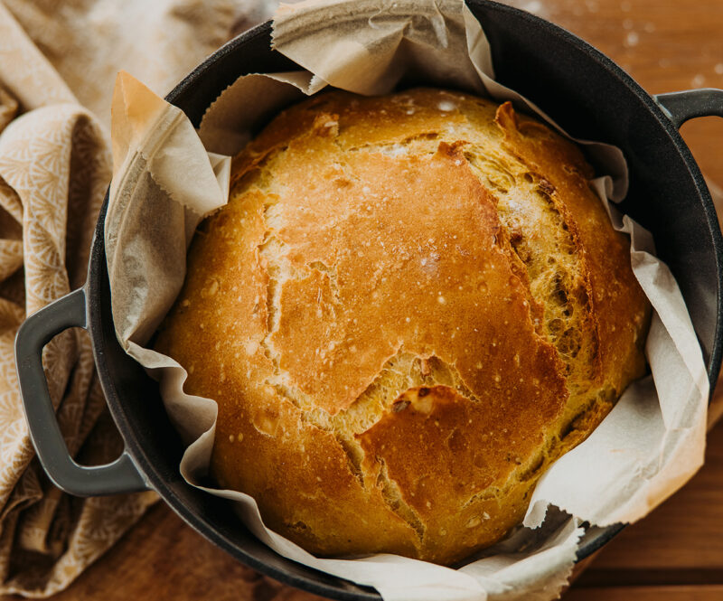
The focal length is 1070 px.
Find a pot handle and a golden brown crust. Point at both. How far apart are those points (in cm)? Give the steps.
Pot handle: pixel (46, 413), depth ≈ 43.3 cm
Golden brown crust: pixel (404, 320), depth ≈ 43.0 cm
Gap across the image ≈ 14.9 cm
Depth gap = 43.3 - 43.0 = 0.3 cm
Straight-line distance = √(gap across the image² + depth gap²) = √(14.9² + 0.3²) = 14.9 cm
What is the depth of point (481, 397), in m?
0.434
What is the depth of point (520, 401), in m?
0.439
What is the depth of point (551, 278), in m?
0.445
